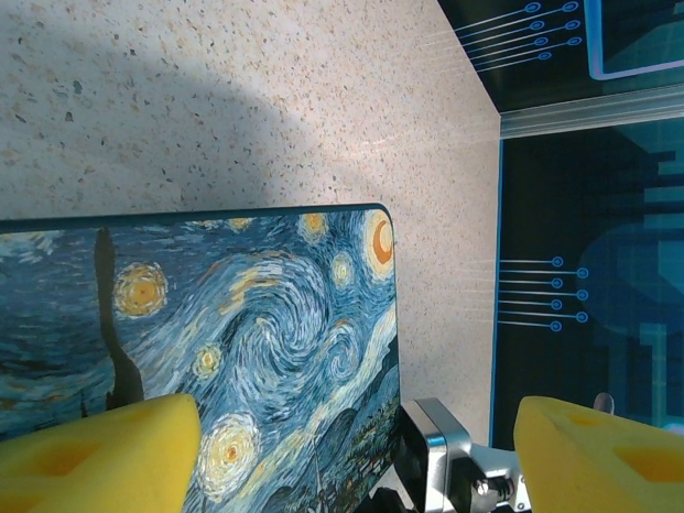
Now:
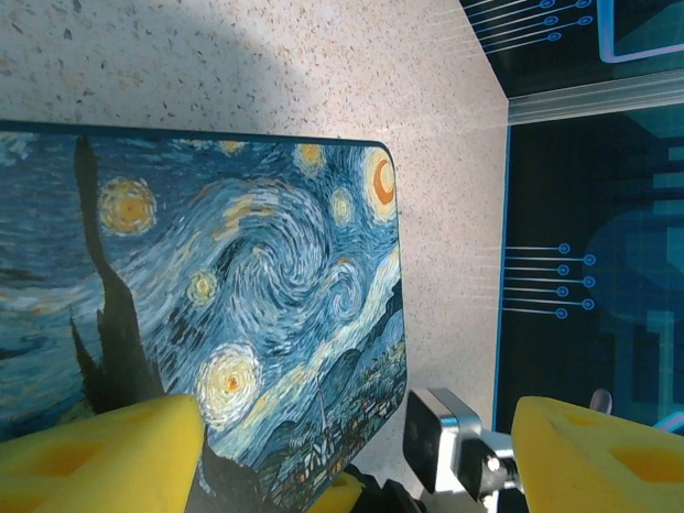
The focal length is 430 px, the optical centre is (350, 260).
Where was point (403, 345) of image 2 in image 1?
[398, 398]
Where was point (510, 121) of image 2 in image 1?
[502, 135]
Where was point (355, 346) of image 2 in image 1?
[351, 405]
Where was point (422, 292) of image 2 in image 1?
[418, 317]
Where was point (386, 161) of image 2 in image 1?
[385, 221]
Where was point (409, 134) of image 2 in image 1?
[403, 164]
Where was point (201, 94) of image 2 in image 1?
[198, 155]
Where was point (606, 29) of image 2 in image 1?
[595, 49]
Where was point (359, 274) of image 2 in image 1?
[357, 334]
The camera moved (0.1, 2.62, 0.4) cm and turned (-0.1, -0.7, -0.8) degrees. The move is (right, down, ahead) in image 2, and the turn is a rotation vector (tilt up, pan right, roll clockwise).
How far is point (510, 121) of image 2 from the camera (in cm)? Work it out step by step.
In image 1: (502, 135)
Lens distortion: small
With the camera's turn undone = (502, 135) rotated by (0.1, 0.7, 0.8) degrees = (510, 136)
Parallax in y = 136 − 121 = 15 px
Pixels from centre = 136 − 260 = -124 px
Depth = (focal length × move down − pixels from centre × move ahead) ÷ parallax = (430 × 2.62 − (-124) × 0.4) ÷ 15 = (1126.6 − (-49.6)) ÷ 15 = 1176.2 ÷ 15 = 78.4 cm
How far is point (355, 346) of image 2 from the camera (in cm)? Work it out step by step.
In image 1: (351, 405)
Lens distortion: small
With the camera's turn undone = (351, 405) rotated by (0.1, 0.7, 0.8) degrees = (354, 404)
Parallax in y = 404 − 346 = 58 px
Pixels from centre = 404 − 260 = 144 px
Depth = (focal length × move down − pixels from centre × move ahead) ÷ parallax = (430 × 2.62 − 144 × 0.4) ÷ 58 = (1126.6 − 57.6) ÷ 58 = 1069 ÷ 58 = 18.4 cm
